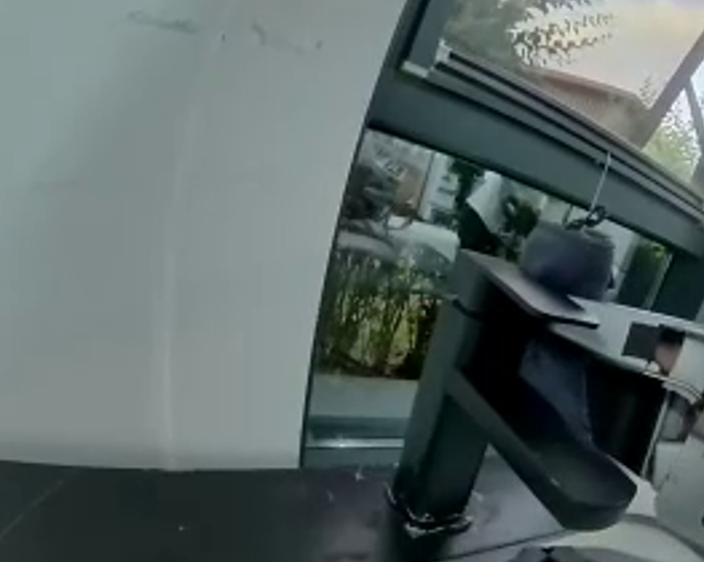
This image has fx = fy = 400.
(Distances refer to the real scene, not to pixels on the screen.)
How far from the point at 199,282 is the point at 472,327? 175 millimeters
Which one is more in the foreground, the point at 341,116 or the point at 646,111? the point at 341,116
At what distance from the camera does the point at 199,282 appear? 278 millimeters
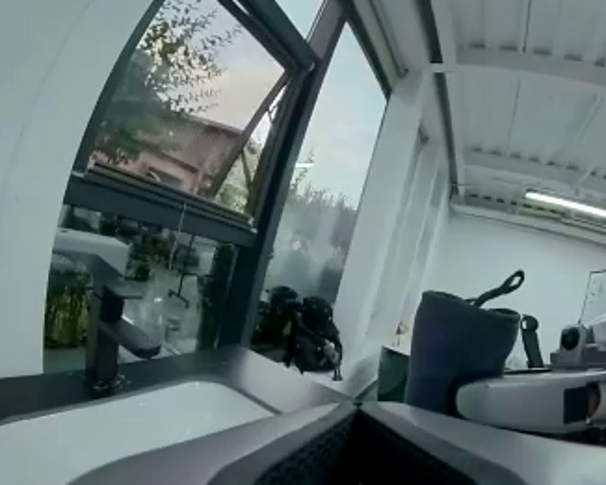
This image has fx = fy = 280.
How far from the point at 391,231 is the point at 508,181? 2647 millimeters
Which one is more in the foreground, the point at 229,222 or the point at 450,188? the point at 229,222
At what distance from the camera does the point at 248,266 appear? 1251 millimeters
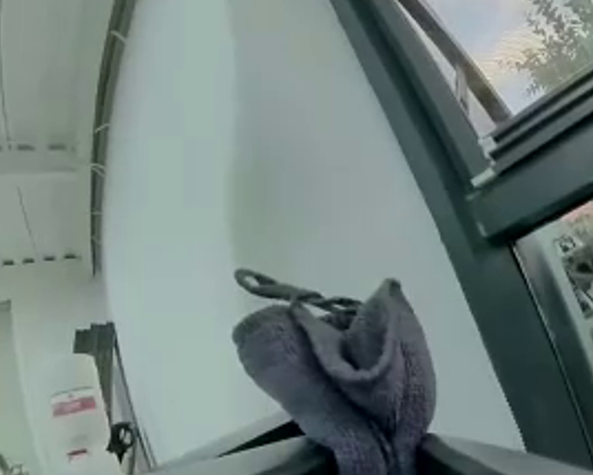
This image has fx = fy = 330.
How far from the point at 587,314 is the point at 102,317? 4246 millimeters
Which one is more in the foreground, the point at 587,314 or the point at 102,317? the point at 587,314
At what distance from the camera does the point at 319,188 appear? 344 millimeters
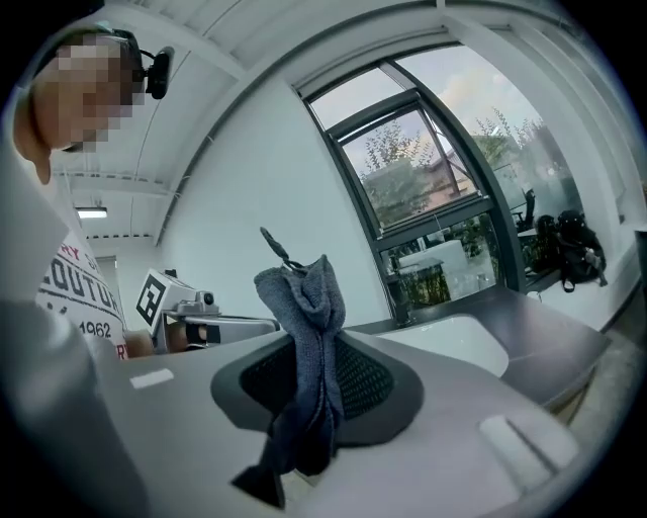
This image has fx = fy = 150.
How far from the point at 456,232 is the point at 226,294? 1756 millimeters
Which one is more in the foreground, the point at 228,328 or the point at 333,179? the point at 228,328
At what distance from the camera does the point at 456,232 appear? 767 millimeters
